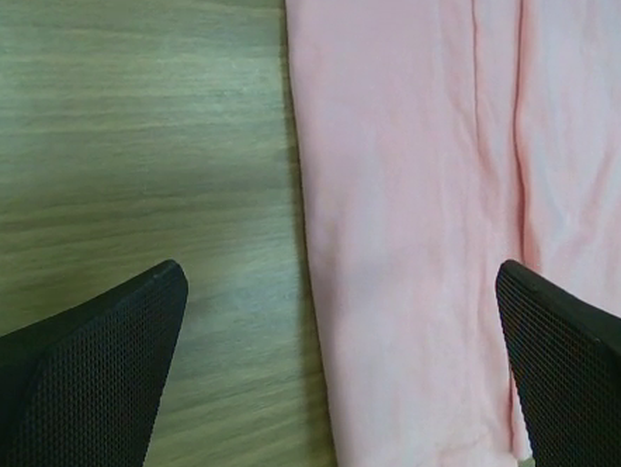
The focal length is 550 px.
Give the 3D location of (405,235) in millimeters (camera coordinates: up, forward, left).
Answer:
(-1, 238, -42)

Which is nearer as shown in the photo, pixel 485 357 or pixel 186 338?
pixel 186 338

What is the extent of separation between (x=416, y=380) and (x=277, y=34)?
16.0 centimetres

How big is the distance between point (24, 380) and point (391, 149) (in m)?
0.173

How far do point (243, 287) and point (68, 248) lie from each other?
0.060m

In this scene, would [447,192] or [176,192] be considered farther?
[447,192]

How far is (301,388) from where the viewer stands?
22.3 centimetres

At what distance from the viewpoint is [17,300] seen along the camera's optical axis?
0.571 ft

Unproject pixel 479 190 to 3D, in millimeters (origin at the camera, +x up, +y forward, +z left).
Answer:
(21, 256, -81)

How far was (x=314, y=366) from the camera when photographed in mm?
225

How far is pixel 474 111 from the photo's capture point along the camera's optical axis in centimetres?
25.0

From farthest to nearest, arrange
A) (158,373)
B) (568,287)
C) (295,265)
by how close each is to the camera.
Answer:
1. (568,287)
2. (295,265)
3. (158,373)

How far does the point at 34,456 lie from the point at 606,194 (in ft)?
1.006

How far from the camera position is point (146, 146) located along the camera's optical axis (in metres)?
0.185

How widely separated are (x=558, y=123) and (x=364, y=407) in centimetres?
17.5

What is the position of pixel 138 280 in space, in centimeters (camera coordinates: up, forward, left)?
(-1.1, 13.3, 4.0)

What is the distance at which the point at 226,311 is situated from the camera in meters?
0.205

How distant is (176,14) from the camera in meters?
0.185

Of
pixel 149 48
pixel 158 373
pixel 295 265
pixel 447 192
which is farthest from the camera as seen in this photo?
pixel 447 192

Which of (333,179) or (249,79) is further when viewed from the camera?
(333,179)

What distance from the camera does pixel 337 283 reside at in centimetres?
22.5

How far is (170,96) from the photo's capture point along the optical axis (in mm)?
187

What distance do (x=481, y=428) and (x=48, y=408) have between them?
0.763 feet
